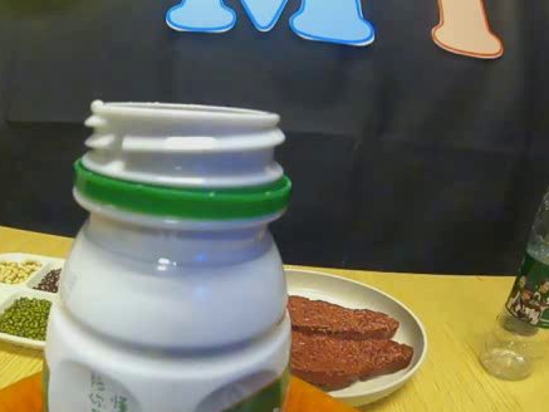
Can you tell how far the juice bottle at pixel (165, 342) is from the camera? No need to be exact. About 0.07 m.
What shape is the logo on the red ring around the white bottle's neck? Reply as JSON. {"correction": "The ring around the white bottle's neck is green, not red, and no logo is visible on it."}
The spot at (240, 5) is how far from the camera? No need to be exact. The spot at (240, 5) sits about 0.56 m away.
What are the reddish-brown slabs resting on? A white plate
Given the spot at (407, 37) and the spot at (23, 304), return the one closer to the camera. The spot at (23, 304) is closest.
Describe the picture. An open white bottle stands in front of a wooden table holding a plate of reddish-brown slabs, a divided dish of beans and a clear bottle, with a black backdrop bearing colored letters behind.
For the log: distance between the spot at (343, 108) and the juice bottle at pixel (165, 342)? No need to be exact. It comes to 0.59 m.
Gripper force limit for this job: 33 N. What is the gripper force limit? 33 N
